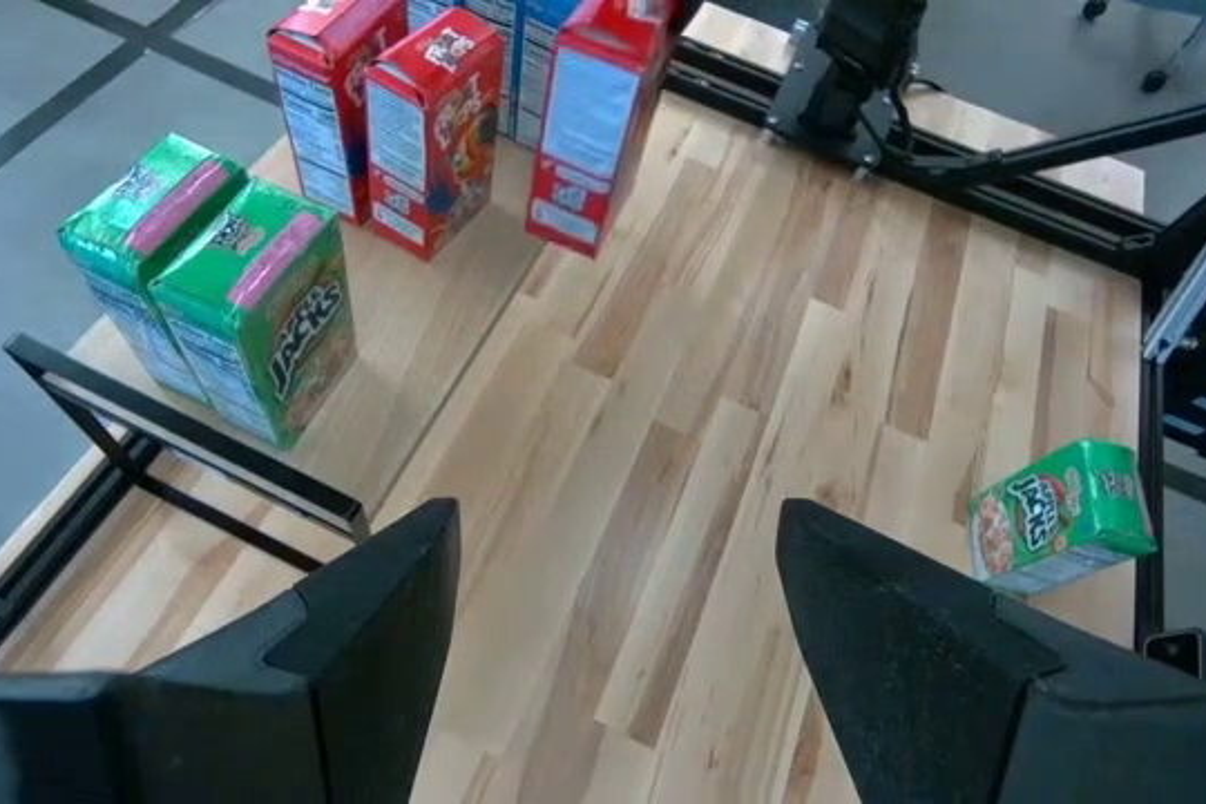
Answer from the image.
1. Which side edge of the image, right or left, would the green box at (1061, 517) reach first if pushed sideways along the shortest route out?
Right
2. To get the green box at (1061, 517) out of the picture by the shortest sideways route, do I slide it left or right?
Right
